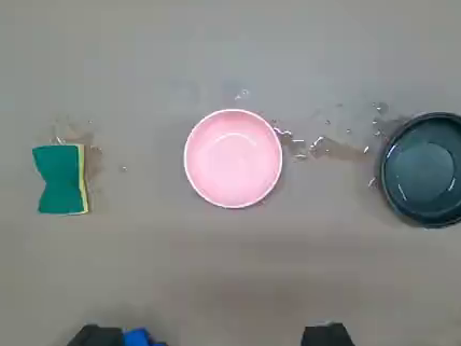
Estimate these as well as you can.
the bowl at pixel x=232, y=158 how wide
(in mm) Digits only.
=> 139
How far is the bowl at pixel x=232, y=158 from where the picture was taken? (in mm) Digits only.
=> 610
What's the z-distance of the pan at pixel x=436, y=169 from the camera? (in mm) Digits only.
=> 616
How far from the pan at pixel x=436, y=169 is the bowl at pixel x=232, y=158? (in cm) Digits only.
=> 30.4
